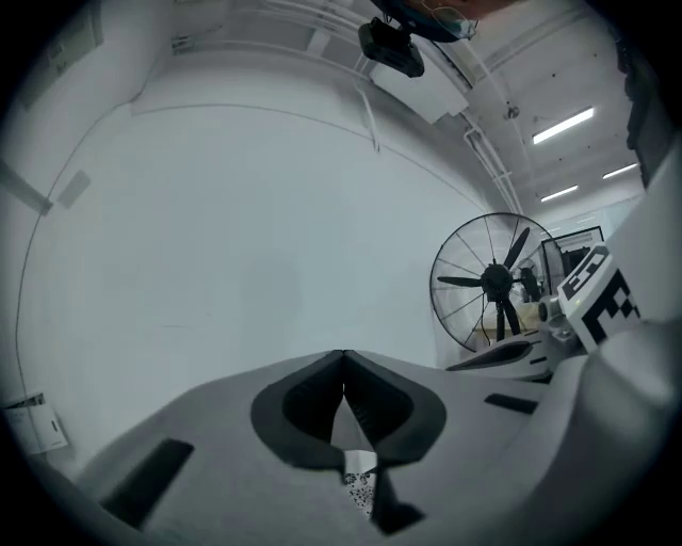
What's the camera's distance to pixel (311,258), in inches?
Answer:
approx. 25.7 inches
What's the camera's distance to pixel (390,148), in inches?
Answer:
approx. 43.1 inches
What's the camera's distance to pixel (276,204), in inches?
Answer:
approx. 24.5 inches
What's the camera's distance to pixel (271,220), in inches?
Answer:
approx. 23.7 inches
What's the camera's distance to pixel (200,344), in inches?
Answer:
approx. 16.2 inches
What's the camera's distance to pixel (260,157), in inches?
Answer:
approx. 24.3 inches
